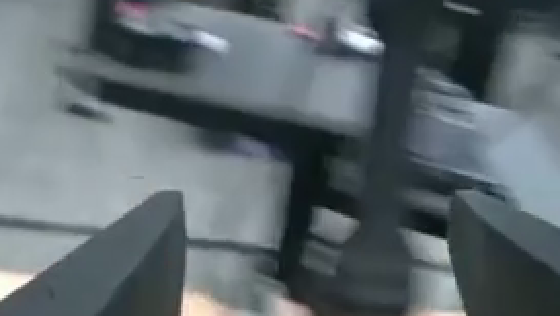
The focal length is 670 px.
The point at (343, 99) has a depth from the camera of 98.8 cm.
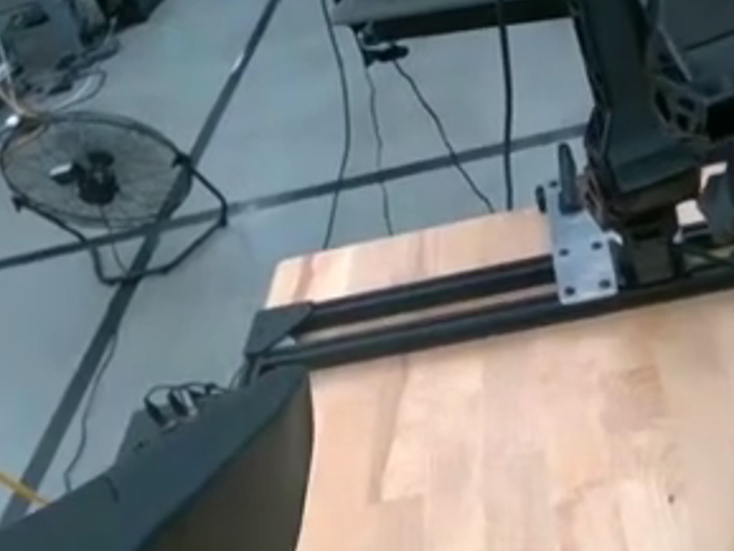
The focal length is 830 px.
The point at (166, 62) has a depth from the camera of 450.0 cm.
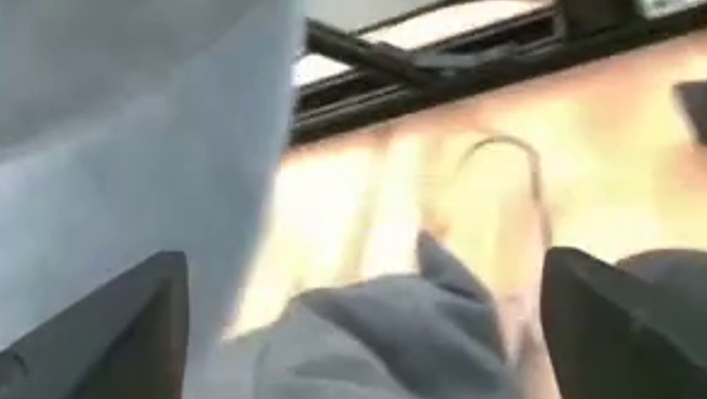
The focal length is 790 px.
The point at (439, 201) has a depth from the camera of 56.2 cm.
